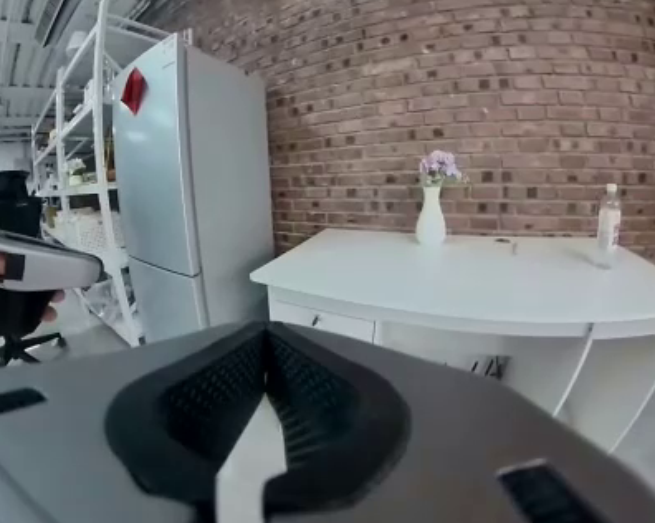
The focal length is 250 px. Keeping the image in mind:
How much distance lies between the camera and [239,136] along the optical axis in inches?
35.46

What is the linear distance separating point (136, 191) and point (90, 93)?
39.40 inches

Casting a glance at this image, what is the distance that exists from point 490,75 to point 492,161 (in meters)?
0.335

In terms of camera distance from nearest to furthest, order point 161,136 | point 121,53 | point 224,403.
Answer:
point 224,403 → point 161,136 → point 121,53

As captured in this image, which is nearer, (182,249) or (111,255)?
(182,249)

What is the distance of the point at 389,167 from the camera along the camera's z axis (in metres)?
1.020

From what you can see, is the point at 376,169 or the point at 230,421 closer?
the point at 230,421

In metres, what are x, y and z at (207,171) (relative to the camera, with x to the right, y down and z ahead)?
(-0.421, -0.312, 0.774)

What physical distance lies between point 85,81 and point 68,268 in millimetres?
2171

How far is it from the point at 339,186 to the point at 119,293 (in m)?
1.232

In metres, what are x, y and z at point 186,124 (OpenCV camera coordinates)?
(-0.451, -0.433, 0.639)

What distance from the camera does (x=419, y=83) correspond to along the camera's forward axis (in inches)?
33.54

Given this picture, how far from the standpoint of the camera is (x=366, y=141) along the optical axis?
3.316 ft

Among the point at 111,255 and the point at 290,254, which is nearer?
the point at 290,254

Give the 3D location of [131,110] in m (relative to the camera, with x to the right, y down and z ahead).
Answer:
(-0.740, -0.558, 0.647)

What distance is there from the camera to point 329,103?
99.7 cm

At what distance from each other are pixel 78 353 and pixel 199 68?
1797 millimetres

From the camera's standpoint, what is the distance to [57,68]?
58.99 inches

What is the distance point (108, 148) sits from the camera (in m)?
0.837

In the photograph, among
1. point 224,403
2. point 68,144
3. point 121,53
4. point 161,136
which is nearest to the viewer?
point 224,403

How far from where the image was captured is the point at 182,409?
5.8 centimetres

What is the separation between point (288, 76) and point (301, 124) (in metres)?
0.268

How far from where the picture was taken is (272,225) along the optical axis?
4.106ft
